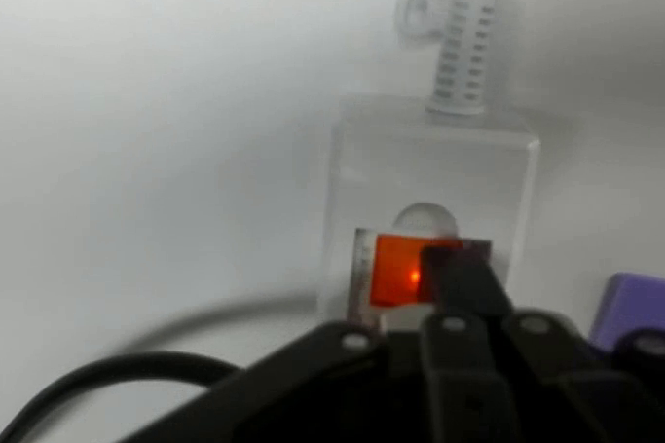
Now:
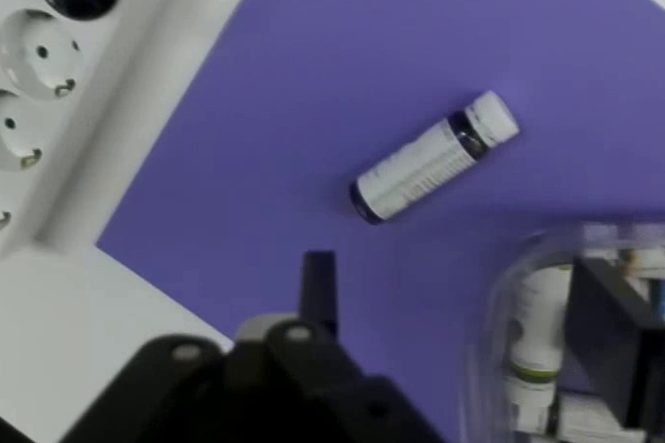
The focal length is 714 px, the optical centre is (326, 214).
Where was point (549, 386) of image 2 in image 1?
out of view
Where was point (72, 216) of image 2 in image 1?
out of view
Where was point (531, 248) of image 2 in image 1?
out of view
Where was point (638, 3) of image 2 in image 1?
out of view
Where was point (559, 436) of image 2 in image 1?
out of view
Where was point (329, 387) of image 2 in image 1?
on the gripper
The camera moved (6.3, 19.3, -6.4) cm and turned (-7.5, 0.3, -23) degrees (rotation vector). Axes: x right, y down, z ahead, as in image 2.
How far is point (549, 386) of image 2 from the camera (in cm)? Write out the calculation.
Match in image 1: out of view, so can't triangulate
Depth by eye ≈ 34.4 cm
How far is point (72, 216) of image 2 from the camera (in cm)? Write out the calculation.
Match in image 1: out of view, so can't triangulate
Depth by eye ≈ 38.9 cm
